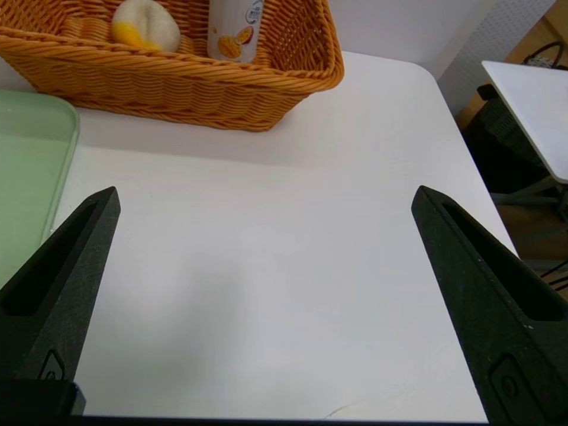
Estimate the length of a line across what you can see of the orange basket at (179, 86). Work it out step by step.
Real span ≈ 26.1 cm
Opposite edges: (10, 65), (342, 65)
Span in pixels = 342 - 10 = 332 px
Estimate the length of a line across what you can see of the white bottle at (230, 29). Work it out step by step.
Real span ≈ 4.8 cm
Opposite edges: (208, 28), (258, 31)
Span in pixels = sqrt((258 - 208)^2 + (31 - 28)^2) = 50 px
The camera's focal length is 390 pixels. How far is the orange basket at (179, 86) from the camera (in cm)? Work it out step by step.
Depth = focal length * real span / span in pixels = 390 * 26.1 / 332 = 30.7 cm
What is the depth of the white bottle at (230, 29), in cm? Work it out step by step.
Depth = focal length * real span / span in pixels = 390 * 4.8 / 50 = 37.4 cm
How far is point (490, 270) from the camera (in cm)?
8.9
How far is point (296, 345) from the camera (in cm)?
26.6
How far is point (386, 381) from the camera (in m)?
0.26
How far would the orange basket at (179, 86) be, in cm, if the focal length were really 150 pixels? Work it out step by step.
Depth = focal length * real span / span in pixels = 150 * 26.1 / 332 = 11.8 cm
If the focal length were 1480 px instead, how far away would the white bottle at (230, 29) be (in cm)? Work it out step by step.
Depth = focal length * real span / span in pixels = 1480 * 4.8 / 50 = 142.1 cm
